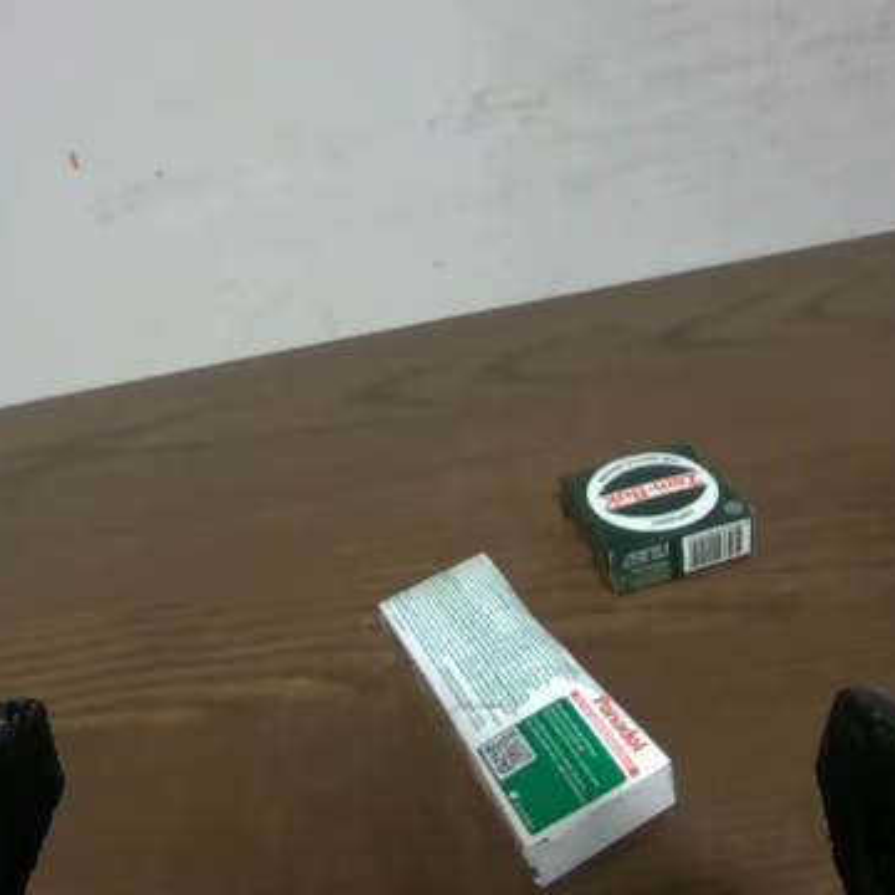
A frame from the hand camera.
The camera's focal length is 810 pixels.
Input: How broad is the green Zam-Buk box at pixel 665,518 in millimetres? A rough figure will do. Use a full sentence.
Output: The estimated width of the green Zam-Buk box at pixel 665,518 is 64 mm.
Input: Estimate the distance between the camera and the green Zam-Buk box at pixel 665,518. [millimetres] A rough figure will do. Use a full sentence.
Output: Looking through the camera, the green Zam-Buk box at pixel 665,518 is about 335 mm away.
